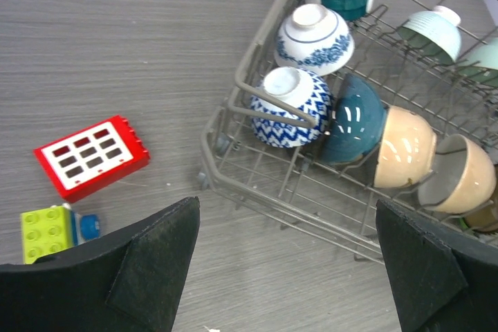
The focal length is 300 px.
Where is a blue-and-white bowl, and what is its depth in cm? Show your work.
Pixel: (315, 46)
Edges: (278, 30), (354, 48)
Size in pixels = sqrt((354 - 278)^2 + (48 - 30)^2) = 78 px
Real size: about 10.9 cm
Depth = focal length * real size / size in pixels = 300 * 10.9 / 78 = 41.9 cm
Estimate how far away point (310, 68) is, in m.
0.41
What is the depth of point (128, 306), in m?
0.08
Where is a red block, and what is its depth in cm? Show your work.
Pixel: (89, 159)
Edges: (80, 130), (107, 185)
Size in pixels = sqrt((107 - 80)^2 + (185 - 130)^2) = 61 px
Real size: about 6.9 cm
Depth = focal length * real size / size in pixels = 300 * 6.9 / 61 = 33.9 cm
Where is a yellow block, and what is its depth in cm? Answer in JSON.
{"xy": [46, 227], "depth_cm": 27.5}
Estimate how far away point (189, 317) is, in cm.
34.6
